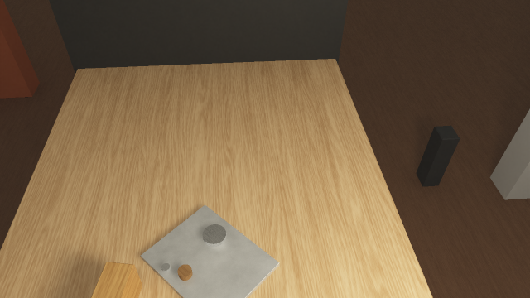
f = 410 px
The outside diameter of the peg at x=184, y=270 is 2.4 cm.
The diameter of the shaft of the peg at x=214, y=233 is 4.4 cm.
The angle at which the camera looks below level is 44°.
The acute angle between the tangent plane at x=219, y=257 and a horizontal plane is 0°.
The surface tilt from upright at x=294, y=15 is 0°.
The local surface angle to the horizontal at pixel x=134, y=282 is 90°.
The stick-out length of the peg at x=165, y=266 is 0.7 cm.
